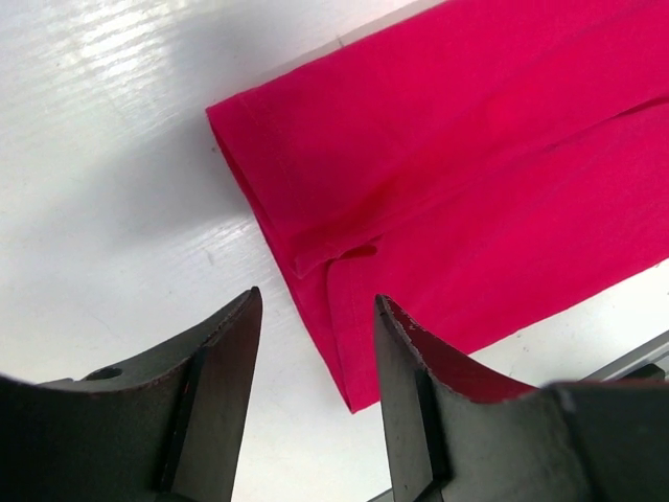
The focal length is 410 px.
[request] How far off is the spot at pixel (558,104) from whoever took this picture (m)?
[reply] Roughly 0.212 metres from the viewpoint.
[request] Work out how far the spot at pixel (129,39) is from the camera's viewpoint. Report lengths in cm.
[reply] Estimated at 15.2 centimetres.
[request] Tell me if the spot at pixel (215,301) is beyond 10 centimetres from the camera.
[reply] Yes
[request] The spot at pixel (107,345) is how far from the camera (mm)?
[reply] Close to 205 millimetres.
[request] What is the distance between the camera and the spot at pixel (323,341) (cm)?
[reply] Roughly 23.7 centimetres.
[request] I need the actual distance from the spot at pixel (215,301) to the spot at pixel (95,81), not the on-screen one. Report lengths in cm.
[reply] Roughly 11.1 centimetres.
